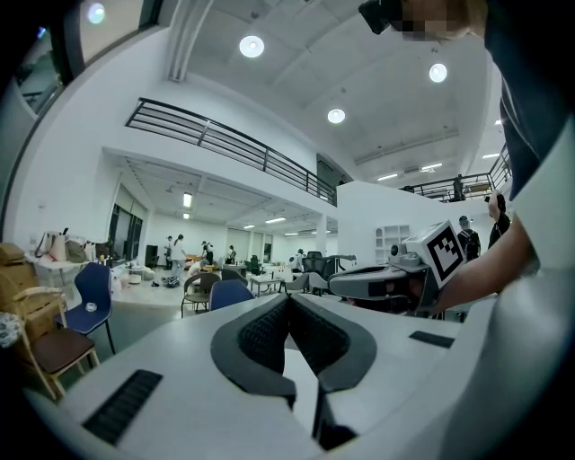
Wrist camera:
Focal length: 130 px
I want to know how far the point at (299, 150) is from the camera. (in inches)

206.8 inches

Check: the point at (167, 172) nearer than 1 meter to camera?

no

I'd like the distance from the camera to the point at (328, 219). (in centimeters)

609.0 centimeters

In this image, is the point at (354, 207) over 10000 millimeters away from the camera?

no

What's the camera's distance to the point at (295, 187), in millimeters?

4265 millimeters

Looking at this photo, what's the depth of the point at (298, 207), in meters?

4.608 meters

